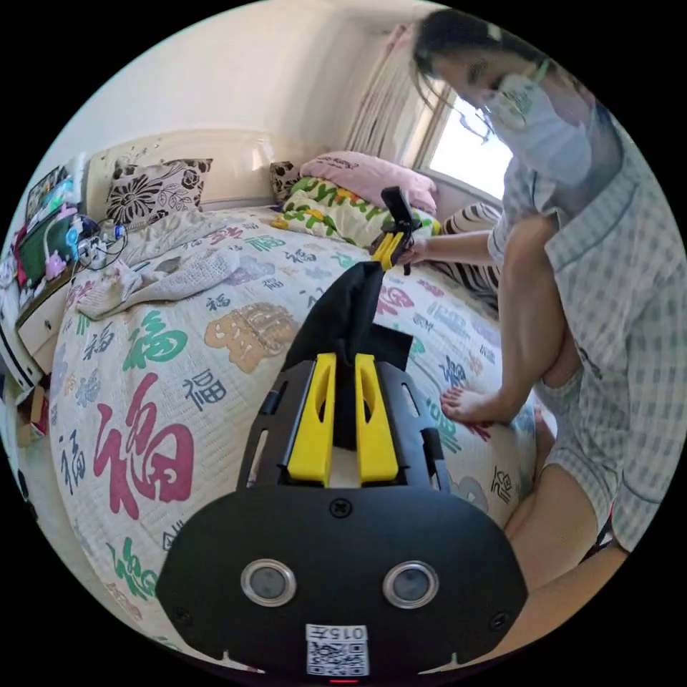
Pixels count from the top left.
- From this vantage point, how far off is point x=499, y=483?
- 0.278 m
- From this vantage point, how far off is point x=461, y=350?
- 0.528 m
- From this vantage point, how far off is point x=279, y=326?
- 0.412 m
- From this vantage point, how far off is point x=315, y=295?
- 0.523 m
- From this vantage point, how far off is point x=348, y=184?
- 0.952 m
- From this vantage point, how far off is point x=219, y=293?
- 0.447 m
